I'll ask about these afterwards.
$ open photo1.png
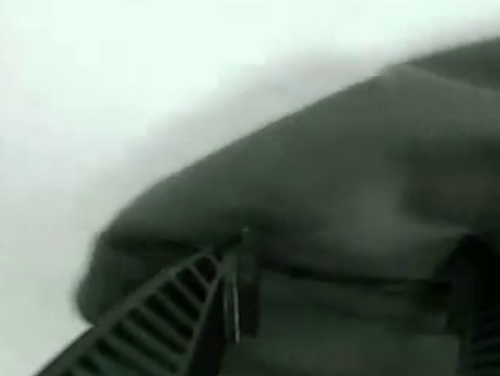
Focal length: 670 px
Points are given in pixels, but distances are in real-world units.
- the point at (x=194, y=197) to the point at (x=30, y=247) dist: 4.8 centimeters
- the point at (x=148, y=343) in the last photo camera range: 10.1 centimeters
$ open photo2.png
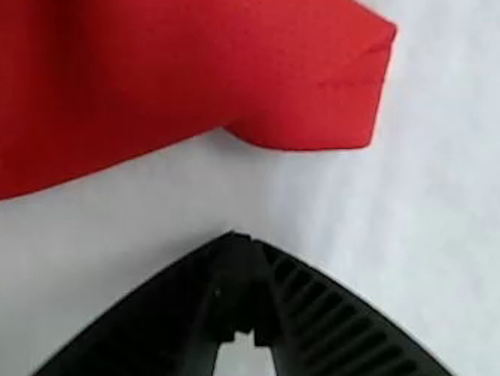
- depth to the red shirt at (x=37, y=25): 11.9 centimeters
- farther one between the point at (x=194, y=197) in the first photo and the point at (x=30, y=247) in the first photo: the point at (x=30, y=247) in the first photo
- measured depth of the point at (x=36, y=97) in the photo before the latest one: 14.9 centimeters
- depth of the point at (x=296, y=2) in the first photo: 13.4 centimeters
